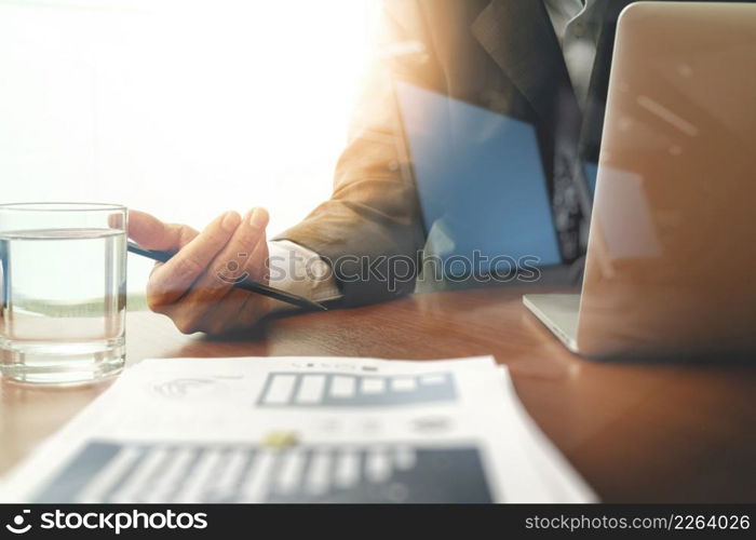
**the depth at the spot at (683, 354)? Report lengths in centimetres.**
About 53.9 centimeters

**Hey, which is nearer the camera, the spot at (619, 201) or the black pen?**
The spot at (619, 201)

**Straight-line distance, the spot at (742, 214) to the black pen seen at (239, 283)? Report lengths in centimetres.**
About 28.7 centimeters

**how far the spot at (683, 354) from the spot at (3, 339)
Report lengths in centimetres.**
About 35.5 centimeters

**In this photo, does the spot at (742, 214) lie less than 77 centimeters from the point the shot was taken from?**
Yep

